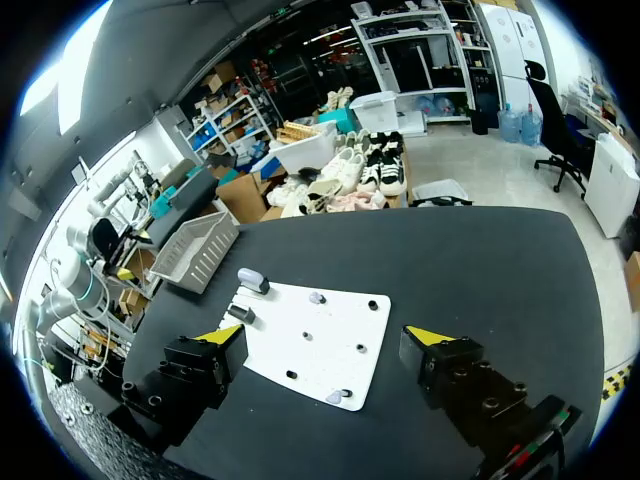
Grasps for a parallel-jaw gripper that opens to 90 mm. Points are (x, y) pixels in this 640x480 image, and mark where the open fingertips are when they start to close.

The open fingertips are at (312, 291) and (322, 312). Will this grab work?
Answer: Yes

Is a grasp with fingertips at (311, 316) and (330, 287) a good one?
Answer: Yes

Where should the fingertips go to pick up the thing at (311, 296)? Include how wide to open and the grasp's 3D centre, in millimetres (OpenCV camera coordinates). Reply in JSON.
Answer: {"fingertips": [[308, 302], [329, 298]], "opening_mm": 34, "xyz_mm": [-8, 74, 310]}

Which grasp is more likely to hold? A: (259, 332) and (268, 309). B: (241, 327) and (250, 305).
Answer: B

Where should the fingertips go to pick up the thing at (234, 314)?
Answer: [[233, 330], [256, 303]]

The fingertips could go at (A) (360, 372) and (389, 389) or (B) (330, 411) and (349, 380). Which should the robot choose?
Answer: B

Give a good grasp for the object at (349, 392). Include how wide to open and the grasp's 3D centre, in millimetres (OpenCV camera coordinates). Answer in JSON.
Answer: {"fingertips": [[327, 387], [355, 405]], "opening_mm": 42, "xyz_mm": [19, 170, 203]}

